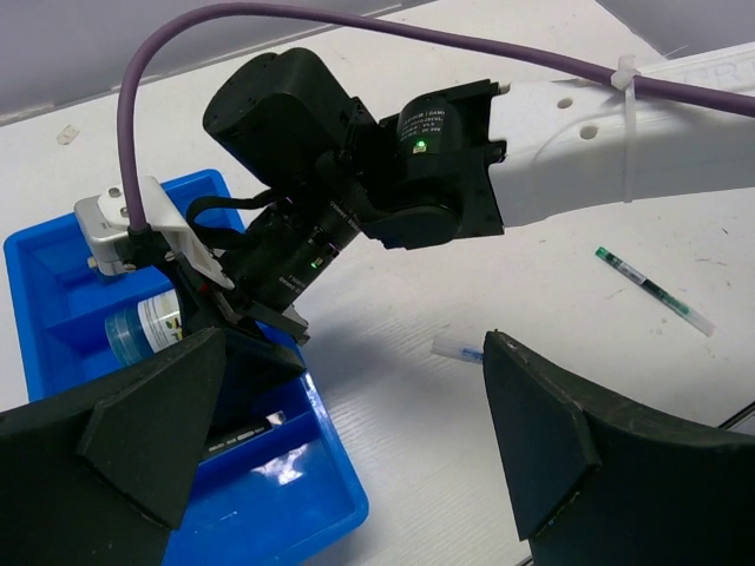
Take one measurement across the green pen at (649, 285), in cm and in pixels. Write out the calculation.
Real size ≈ 14.4 cm
Edge pixels: (598, 248), (712, 331)
Apparent size = √((712 - 598)² + (331 - 248)²) = 141 px
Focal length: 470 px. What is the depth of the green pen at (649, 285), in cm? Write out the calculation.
Distance from the camera = focal length · real size / apparent size = 470 · 14.4 / 141 = 48.0 cm
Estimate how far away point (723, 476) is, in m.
0.048
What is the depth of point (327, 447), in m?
0.342
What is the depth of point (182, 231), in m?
0.240
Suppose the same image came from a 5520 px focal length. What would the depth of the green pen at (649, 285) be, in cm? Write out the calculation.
Distance from the camera = focal length · real size / apparent size = 5520 · 14.4 / 141 = 563.7 cm
